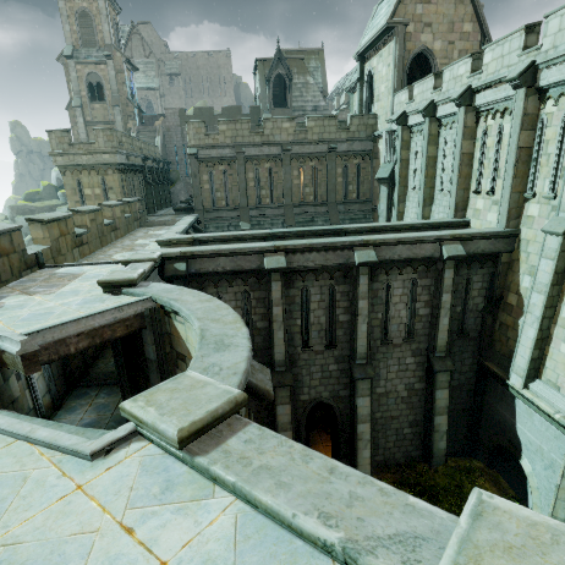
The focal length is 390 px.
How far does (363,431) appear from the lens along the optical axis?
15408mm

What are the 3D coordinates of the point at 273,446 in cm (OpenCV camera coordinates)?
(-9, 153, 349)

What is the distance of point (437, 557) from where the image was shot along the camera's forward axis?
93.8 inches

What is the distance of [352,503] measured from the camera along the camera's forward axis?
9.27ft

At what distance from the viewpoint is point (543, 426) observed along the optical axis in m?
13.0

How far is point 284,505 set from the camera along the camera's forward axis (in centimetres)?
283

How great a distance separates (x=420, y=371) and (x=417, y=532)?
14.4m

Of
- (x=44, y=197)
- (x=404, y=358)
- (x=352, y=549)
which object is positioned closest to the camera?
(x=352, y=549)

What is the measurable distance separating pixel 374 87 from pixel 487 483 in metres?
25.3

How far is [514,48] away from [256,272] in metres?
12.0

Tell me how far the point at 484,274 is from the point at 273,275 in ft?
27.2

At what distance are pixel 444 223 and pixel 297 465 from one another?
16.6 metres

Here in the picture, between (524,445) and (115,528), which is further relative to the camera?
(524,445)

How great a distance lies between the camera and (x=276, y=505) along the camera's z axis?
284 centimetres

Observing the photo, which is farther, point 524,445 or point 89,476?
point 524,445

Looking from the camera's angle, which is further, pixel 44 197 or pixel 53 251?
pixel 44 197

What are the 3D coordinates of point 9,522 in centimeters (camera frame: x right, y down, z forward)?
(-219, 193, 294)

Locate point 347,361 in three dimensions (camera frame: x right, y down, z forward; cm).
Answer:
(263, 324, 1563)

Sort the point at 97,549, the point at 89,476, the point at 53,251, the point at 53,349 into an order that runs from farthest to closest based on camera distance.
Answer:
the point at 53,251
the point at 53,349
the point at 89,476
the point at 97,549

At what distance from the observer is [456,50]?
83.2ft

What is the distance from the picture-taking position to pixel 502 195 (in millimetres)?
14922

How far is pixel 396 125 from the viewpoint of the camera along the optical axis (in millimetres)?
23893

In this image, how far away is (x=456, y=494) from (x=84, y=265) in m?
16.1
